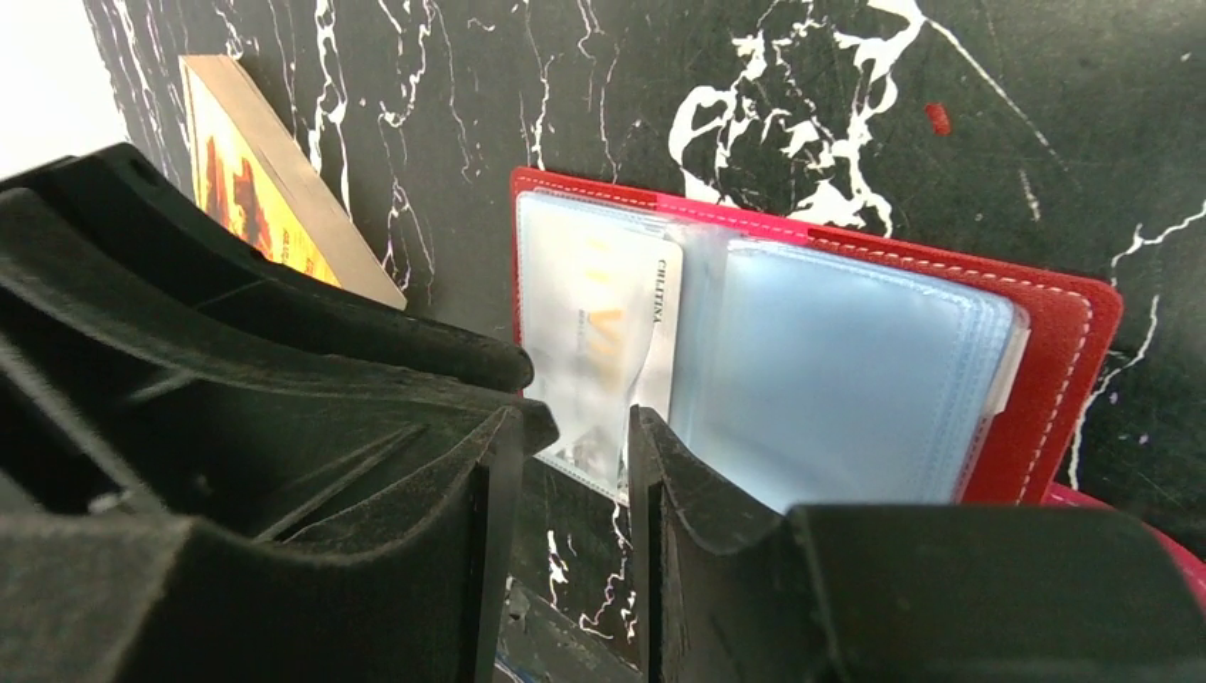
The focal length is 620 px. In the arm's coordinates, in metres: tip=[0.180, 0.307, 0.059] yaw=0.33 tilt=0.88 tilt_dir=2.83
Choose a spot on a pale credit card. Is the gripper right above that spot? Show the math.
Pale credit card: at (600, 266)
Spot straight below the gripper: (659, 376)
Error right in the picture ~ -0.020 m
Error up in the picture ~ 0.027 m
Picture right, in the arm's axes = (cos(yaw), sin(yaw)) = (cos(0.33), sin(0.33)) = (0.946, 0.324)
Picture up, in the arm's axes = (-sin(yaw), cos(yaw)) = (-0.324, 0.946)
Move = error right * picture right + error up * picture up = -0.020 * (0.946, 0.324) + 0.027 * (-0.324, 0.946) = (-0.028, 0.019) m
Target = tip + move = (0.180, 0.307) + (-0.028, 0.019) = (0.152, 0.326) m
Distance to move = sqrt((-0.028)**2 + 0.019**2) = 0.034 m
Lined up (within 0.02 m)? 0.034 >= 0.02, so no
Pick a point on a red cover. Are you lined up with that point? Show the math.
Red cover: at (1074, 305)
Spot straight below the gripper: (659, 376)
Error right in the picture ~ 0.086 m
Error up in the picture ~ 0.037 m
Picture right, in the arm's axes = (cos(yaw), sin(yaw)) = (cos(0.33), sin(0.33)) = (0.946, 0.324)
Picture up, in the arm's axes = (-sin(yaw), cos(yaw)) = (-0.324, 0.946)
Move = error right * picture right + error up * picture up = 0.086 * (0.946, 0.324) + 0.037 * (-0.324, 0.946) = (0.069, 0.063) m
Target = tip + move = (0.180, 0.307) + (0.069, 0.063) = (0.249, 0.370) m
Distance to move = sqrt(0.069**2 + 0.063**2) = 0.093 m
Lined up (within 0.02 m)? 0.093 >= 0.02, so no
